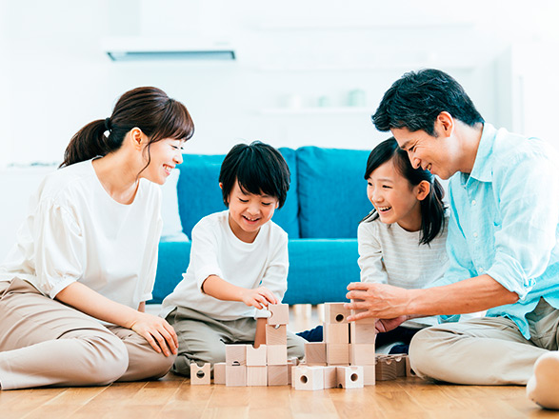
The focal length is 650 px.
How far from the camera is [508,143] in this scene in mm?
1661

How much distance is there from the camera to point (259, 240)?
213 centimetres

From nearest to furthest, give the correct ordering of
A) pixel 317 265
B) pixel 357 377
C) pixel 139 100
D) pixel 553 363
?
pixel 553 363, pixel 357 377, pixel 139 100, pixel 317 265

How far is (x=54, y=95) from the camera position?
218 inches

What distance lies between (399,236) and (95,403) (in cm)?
106

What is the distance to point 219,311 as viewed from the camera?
2.12 m

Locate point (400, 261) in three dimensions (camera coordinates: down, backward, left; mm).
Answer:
(165, -2057, -385)

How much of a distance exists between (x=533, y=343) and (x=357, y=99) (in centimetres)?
398

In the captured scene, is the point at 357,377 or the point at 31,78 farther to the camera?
the point at 31,78

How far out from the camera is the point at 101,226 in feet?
6.34

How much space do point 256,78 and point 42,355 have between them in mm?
4311

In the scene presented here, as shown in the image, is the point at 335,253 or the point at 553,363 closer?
the point at 553,363

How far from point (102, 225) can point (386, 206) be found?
33.9 inches

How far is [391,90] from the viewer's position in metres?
1.74

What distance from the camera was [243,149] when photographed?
6.92ft

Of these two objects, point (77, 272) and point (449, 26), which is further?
point (449, 26)

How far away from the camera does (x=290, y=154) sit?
387cm

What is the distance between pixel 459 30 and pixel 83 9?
3.23 metres

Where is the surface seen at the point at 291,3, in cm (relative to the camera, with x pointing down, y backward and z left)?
(-177, -556, -11)

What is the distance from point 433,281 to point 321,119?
3.65 metres

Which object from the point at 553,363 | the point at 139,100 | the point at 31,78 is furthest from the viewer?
the point at 31,78

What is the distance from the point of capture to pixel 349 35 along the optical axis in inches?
220

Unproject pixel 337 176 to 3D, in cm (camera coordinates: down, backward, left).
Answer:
(-19, -377, -34)
